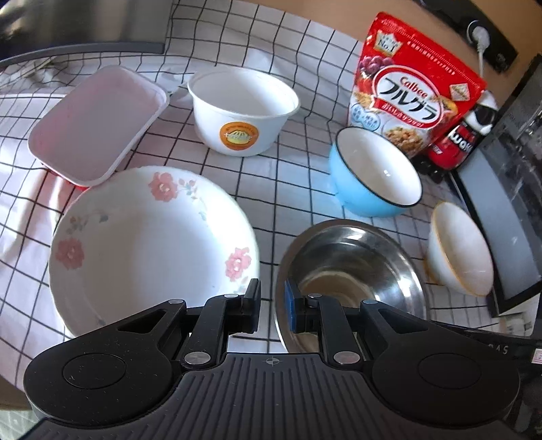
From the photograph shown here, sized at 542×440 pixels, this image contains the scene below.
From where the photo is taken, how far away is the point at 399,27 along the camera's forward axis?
26.6cm

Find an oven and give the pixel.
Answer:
(508, 203)

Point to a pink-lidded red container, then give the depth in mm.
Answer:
(98, 122), 218 mm

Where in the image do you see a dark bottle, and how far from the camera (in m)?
[464,135], 0.360 m

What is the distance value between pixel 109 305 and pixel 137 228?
0.08m

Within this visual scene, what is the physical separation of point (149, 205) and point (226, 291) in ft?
0.39

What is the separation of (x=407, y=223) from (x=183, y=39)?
1.632ft

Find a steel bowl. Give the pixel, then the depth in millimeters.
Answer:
(349, 271), 267 millimeters

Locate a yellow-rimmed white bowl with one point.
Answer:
[457, 250]

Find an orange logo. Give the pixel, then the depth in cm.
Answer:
(239, 136), 28.8 cm

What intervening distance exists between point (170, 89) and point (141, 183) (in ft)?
0.73

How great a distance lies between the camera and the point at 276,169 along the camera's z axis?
34.0 cm

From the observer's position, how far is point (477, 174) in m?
0.41

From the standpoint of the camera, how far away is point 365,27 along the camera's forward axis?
0.33 metres

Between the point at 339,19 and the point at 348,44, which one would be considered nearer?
the point at 339,19

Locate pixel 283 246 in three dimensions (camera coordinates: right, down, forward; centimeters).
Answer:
(1.3, 2.5, 27.9)

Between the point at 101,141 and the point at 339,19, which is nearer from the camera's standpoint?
the point at 101,141

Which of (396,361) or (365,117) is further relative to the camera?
(365,117)

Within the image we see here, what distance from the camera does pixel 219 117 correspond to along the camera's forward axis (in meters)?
0.26

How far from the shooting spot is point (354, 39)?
361mm

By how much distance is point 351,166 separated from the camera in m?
0.34

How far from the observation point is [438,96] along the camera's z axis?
1.055 ft

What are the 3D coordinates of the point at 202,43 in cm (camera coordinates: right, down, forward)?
(-11.9, -31.4, 34.6)
